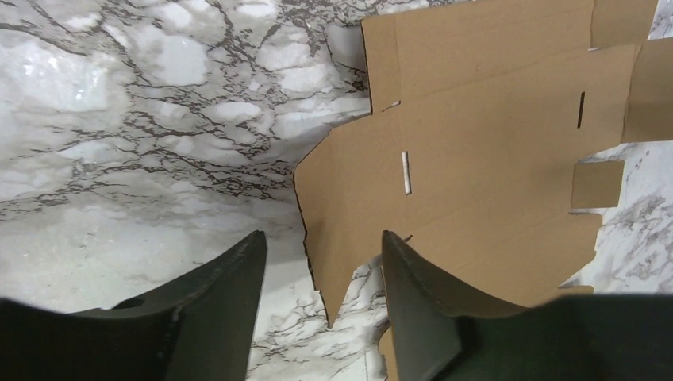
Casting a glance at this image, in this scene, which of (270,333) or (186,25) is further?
(270,333)

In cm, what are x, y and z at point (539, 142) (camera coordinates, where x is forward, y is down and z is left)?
(27.3, -4.2, -16.0)

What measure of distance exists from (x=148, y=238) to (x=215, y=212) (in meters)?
0.033

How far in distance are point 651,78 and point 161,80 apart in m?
0.382

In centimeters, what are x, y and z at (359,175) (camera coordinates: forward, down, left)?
(20.7, -1.1, -1.2)

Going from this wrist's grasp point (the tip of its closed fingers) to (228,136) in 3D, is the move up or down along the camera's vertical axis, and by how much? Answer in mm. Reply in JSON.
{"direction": "up", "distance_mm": 47}

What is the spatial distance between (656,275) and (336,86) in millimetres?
552

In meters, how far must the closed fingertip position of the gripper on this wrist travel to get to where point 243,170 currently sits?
0.060

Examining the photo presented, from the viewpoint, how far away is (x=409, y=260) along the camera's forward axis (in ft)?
0.351

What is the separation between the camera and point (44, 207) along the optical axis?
0.145 m

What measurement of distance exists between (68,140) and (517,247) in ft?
1.047

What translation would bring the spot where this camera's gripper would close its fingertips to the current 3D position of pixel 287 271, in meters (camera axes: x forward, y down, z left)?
(0.058, 0.027, 0.024)

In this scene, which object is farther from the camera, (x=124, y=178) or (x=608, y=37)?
(x=608, y=37)

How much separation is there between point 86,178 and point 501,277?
0.306 meters

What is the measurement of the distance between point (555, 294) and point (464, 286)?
1.097 ft

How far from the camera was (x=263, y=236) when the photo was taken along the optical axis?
14.1 cm

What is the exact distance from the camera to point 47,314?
1.59 inches

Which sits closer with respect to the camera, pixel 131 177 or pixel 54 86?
pixel 54 86

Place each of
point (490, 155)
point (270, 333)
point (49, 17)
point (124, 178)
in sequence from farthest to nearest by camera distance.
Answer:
point (490, 155), point (270, 333), point (124, 178), point (49, 17)

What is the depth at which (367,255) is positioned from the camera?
22.7 cm

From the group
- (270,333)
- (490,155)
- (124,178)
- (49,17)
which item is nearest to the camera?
(49,17)

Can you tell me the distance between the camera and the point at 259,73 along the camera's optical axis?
0.545 feet

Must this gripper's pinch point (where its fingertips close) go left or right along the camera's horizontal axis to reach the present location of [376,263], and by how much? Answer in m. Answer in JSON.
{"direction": "right", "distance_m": 0.033}

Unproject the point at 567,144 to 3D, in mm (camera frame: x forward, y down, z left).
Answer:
(290, -43, -193)

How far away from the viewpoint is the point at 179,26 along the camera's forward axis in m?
0.146

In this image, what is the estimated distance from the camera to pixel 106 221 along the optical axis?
0.513ft

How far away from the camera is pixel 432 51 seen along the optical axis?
20.5cm
